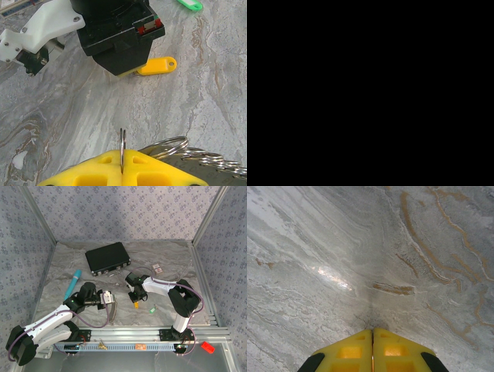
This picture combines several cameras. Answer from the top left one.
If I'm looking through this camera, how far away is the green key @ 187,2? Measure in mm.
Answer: Approx. 288 mm.
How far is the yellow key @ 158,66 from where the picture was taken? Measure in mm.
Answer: Approx. 257 mm.
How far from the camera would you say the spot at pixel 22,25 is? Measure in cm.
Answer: Approx. 38 cm.
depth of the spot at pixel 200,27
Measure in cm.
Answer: Approx. 27 cm.
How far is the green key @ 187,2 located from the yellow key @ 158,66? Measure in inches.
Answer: Approx. 4 in.
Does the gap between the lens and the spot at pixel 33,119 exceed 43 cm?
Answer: No.
